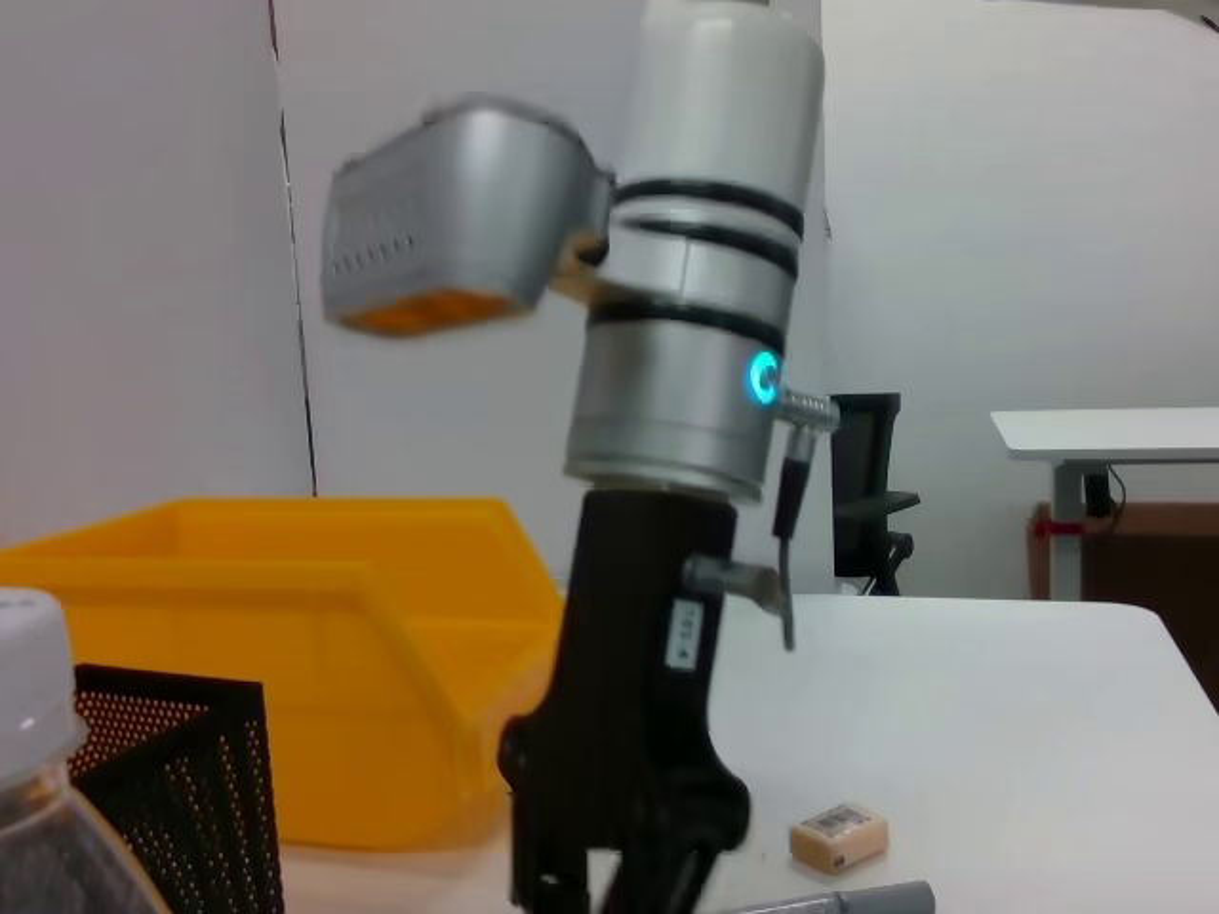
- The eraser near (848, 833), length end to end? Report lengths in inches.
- 1.4 in
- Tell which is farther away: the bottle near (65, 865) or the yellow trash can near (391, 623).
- the yellow trash can
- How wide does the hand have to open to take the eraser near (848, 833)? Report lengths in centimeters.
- 2.3 cm
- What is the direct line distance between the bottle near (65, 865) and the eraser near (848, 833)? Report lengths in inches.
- 13.3 in
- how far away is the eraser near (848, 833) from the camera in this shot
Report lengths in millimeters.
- 436 mm
